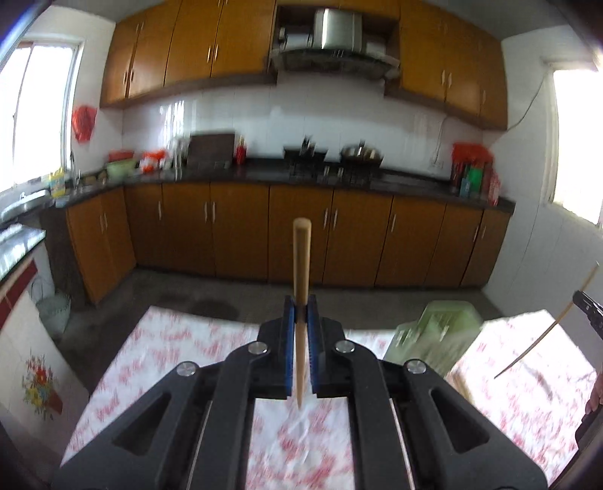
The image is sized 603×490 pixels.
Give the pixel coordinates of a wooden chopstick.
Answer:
(301, 264)

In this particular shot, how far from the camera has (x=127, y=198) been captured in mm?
1356

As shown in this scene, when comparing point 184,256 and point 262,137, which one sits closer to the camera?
point 184,256

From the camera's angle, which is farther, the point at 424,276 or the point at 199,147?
the point at 199,147

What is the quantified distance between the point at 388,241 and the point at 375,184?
1.248ft

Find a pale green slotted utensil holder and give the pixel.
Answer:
(433, 331)

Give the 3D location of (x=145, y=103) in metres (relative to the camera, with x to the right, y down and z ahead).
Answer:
(-1.481, -1.372, 1.531)

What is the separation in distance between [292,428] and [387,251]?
1382 millimetres

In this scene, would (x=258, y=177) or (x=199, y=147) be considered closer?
(x=258, y=177)

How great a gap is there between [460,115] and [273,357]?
222.9cm

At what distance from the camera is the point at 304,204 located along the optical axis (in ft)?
4.44

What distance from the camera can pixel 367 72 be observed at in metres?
1.30

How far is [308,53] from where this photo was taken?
1.07 metres

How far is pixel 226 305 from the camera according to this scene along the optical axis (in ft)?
4.54

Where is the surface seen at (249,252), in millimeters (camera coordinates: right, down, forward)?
(-332, 40, 1494)

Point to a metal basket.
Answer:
(52,305)

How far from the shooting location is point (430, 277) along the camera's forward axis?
1552mm

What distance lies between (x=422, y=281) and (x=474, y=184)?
993 millimetres

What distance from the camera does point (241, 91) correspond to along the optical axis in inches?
61.28

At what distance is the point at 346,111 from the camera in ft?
5.26
